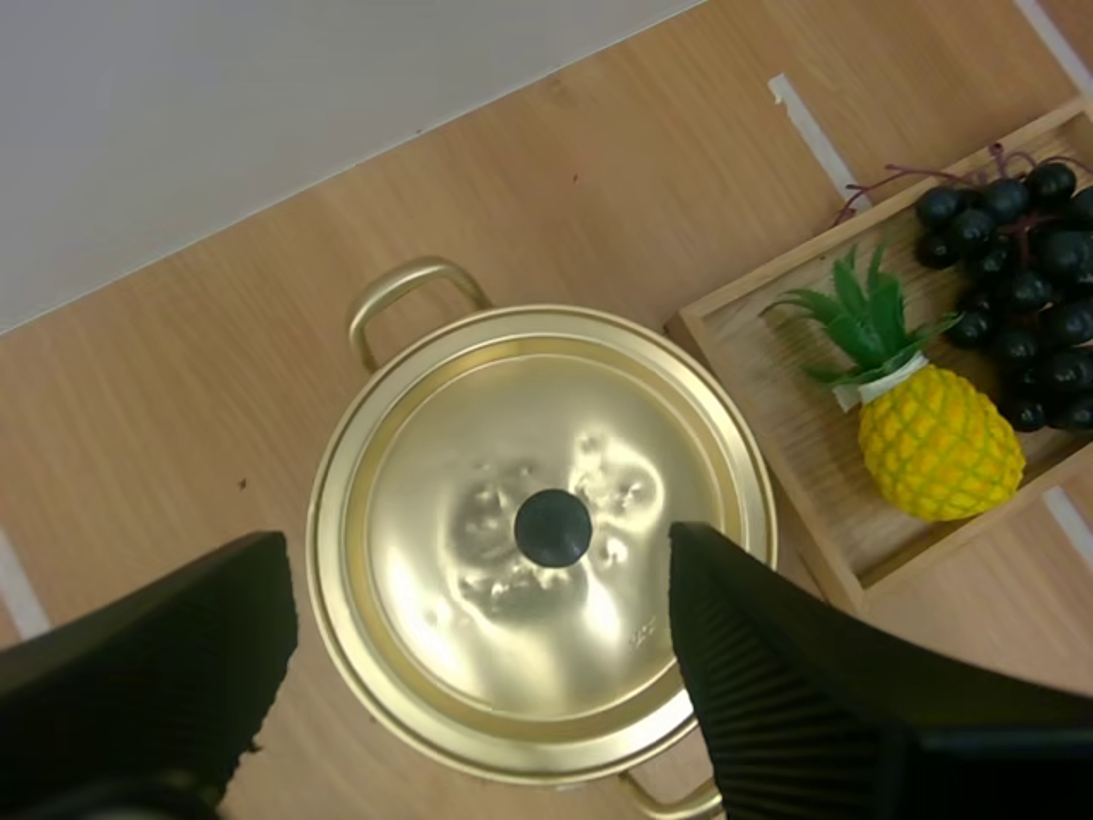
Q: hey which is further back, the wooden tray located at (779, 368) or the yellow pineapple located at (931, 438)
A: The wooden tray, I'd say.
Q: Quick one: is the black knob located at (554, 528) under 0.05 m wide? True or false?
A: true
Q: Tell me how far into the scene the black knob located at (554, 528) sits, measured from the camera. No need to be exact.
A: Approximately 22 cm.
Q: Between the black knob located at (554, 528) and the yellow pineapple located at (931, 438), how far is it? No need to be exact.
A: Roughly 17 cm.
